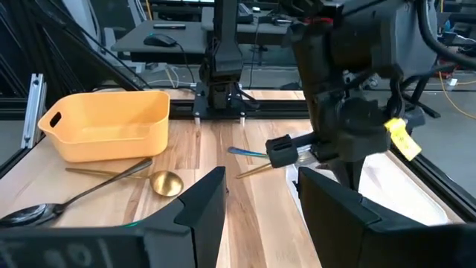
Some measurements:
In pixel coordinates, is x of the black spoon at <33, 216> minus x of the gold spoon at <166, 182> positive or negative?
A. positive B. negative
B
To tow the gold spoon at <166, 182> over to the black spoon at <33, 216>, which way should the robot drag it, left or right?
A. left B. right
A
